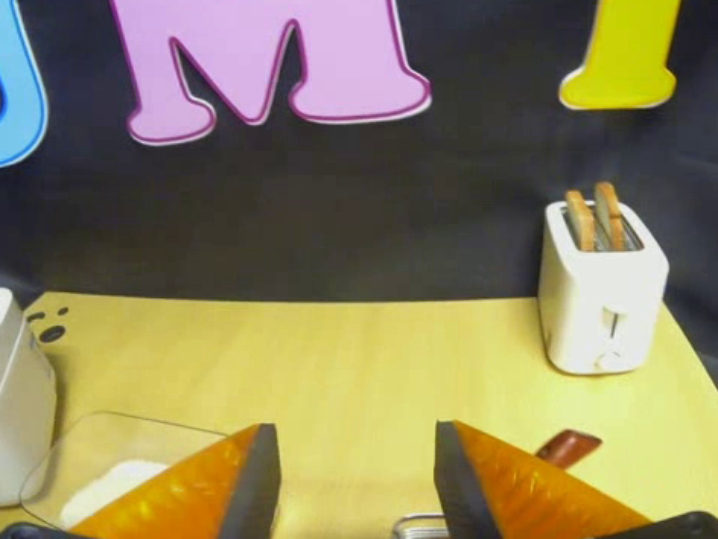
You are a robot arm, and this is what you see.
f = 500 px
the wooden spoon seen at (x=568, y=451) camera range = 0.262 m
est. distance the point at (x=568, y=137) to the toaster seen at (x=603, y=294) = 0.214 m
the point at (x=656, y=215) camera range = 0.582 m
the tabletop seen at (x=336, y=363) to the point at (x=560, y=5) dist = 0.548 m
